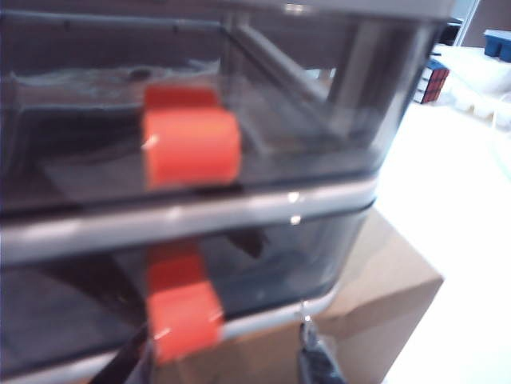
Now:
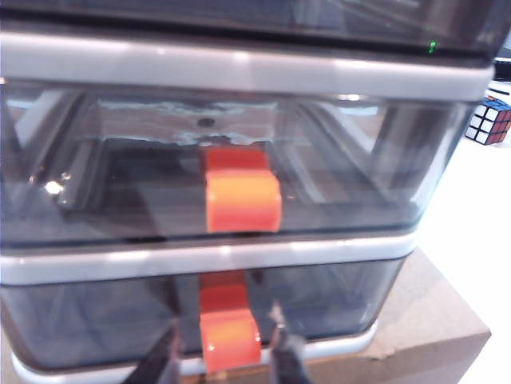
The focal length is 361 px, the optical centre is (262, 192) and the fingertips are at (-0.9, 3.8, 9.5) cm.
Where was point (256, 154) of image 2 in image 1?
[204, 90]
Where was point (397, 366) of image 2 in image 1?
[359, 321]
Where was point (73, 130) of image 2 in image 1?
out of view
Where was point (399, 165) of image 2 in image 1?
[359, 102]
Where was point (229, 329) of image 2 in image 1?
[185, 308]
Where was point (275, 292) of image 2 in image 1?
[231, 261]
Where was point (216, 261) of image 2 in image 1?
[163, 226]
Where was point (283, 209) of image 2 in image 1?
[241, 154]
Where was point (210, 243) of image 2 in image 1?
[152, 206]
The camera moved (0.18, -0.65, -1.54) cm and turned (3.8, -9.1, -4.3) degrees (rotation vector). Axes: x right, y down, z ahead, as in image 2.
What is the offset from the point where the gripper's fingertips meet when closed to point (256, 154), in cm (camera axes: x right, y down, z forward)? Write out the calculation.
Match in image 1: (204, 90)
Lens distortion: small
With the camera's turn undone = (204, 90) rotated by (-3.8, 9.1, 4.3) degrees = (269, 115)
Parallax in y = 115 - 154 = -39 px
Pixels from centre = 115 - 192 = -77 px
Depth = (focal length * move down - pixels from centre * move ahead) / parallax = (361 * (-0.65) - (-77) * (-1.54)) / (-39) = (-234.65 - 118.58) / (-39) = -353.23 / (-39) = 9.1 cm
Right of the camera = (x - centre x) * depth / focal length = (256 - 262) * 9.1 / 361 = -0.2 cm
Down from the camera = (y - centre y) * depth / focal length = (154 - 192) * 9.1 / 361 = -1.0 cm
From the fingertips = (right, down, depth) - fingertips = (-0.2, -1.0, 9.1) - (-0.9, 3.8, 9.5) = (0.7, -4.8, -0.4) cm
Is that point where the fingertips would close? no
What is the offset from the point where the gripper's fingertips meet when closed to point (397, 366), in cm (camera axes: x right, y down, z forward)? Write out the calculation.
Match in image 1: (359, 321)
Lens distortion: small, but the shift is too small to rely on once the turn is undone
Depth by eye: about 15.3 cm
Right of the camera = (x - centre x) * depth / focal length = (397 - 262) * 15.3 / 361 = 5.7 cm
Down from the camera = (y - centre y) * depth / focal length = (366 - 192) * 15.3 / 361 = 7.4 cm
From the fingertips = (right, down, depth) - fingertips = (5.7, 7.4, 15.3) - (-0.9, 3.8, 9.5) = (6.6, 3.6, 5.8) cm
Is that point where the fingertips would close? no
